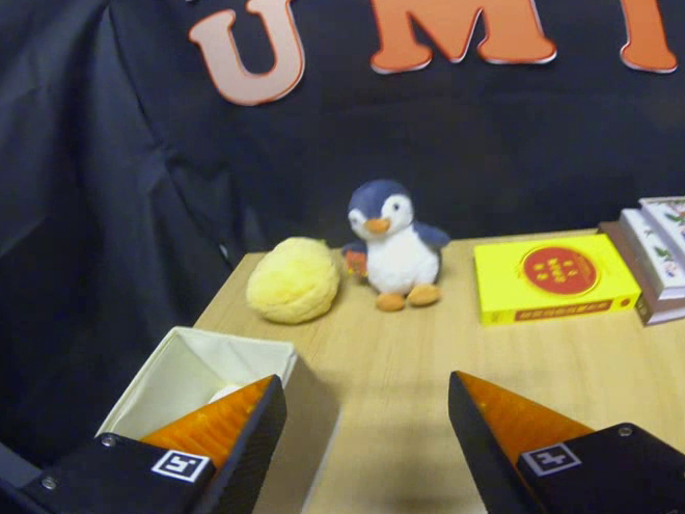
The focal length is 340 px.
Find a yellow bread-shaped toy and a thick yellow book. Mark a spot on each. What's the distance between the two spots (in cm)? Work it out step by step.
Yellow bread-shaped toy: pixel (294, 279), depth ~ 52.6 cm
Thick yellow book: pixel (556, 277), depth ~ 47.2 cm
Gap in the image plane ~ 41.2 cm
Depth gap = 52.6 - 47.2 = 5.4 cm
Straight-line distance = sqrt(gap in the image plane**2 + depth gap**2) = sqrt(41.2**2 + 5.4**2) = 41.6 cm
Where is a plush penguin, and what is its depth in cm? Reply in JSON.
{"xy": [405, 243], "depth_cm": 52.7}
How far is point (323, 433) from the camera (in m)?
0.34
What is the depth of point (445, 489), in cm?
27.0
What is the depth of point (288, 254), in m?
0.56
